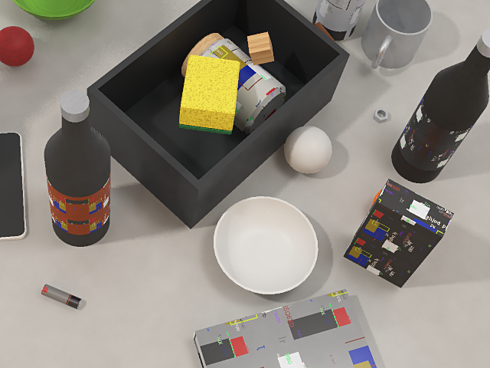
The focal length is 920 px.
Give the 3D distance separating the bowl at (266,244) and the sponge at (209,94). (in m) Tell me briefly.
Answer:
The Euclidean distance from the bowl at (266,244) to the sponge at (209,94) measures 0.221 metres.
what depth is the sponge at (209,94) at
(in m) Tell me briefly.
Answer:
Measured from the camera, the sponge at (209,94) is 1.169 metres away.
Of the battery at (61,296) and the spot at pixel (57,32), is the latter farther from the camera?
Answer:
Yes
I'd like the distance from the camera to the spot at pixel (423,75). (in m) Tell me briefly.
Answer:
The range from the camera to the spot at pixel (423,75) is 1.406 metres.
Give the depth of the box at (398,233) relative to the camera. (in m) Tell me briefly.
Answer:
In this image, the depth of the box at (398,233) is roughly 1.129 metres.
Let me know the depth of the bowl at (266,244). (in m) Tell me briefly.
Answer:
The camera sees the bowl at (266,244) at a depth of 1.238 metres.
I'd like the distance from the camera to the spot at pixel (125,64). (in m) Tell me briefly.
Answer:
The spot at pixel (125,64) sits 1.200 metres from the camera.
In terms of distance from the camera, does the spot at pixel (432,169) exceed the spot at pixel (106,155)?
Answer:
Yes
